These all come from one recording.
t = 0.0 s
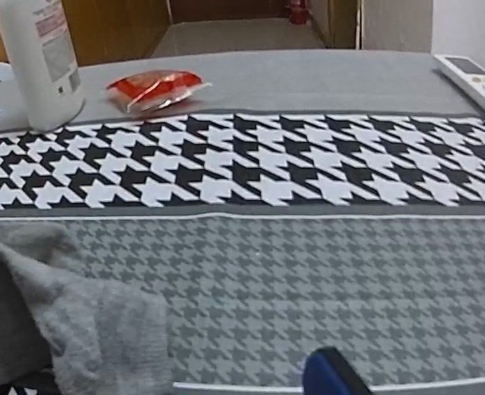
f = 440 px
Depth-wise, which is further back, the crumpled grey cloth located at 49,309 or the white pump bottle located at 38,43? white pump bottle
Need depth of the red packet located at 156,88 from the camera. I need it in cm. 34.3
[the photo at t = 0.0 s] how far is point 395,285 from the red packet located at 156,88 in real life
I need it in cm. 23.9
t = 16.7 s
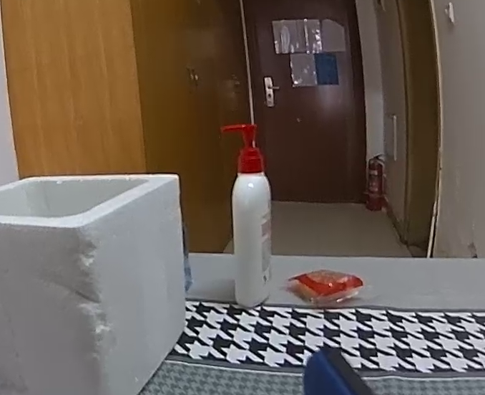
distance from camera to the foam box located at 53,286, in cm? 25.6
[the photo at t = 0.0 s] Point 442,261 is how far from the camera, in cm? 20.9
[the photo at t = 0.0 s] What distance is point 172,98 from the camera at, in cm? 34.6
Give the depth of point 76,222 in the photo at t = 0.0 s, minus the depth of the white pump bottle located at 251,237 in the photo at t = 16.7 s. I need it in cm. -23.0
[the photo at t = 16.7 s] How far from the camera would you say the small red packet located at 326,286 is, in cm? 48.7
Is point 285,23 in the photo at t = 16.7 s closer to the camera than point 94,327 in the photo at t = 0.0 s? No
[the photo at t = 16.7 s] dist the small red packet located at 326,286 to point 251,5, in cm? 375.6
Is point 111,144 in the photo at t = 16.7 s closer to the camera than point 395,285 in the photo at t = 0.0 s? No
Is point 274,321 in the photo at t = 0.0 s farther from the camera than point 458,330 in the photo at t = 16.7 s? No
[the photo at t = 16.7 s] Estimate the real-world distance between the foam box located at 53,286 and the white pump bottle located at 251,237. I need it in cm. 25.1
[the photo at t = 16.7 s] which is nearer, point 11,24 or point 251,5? point 11,24
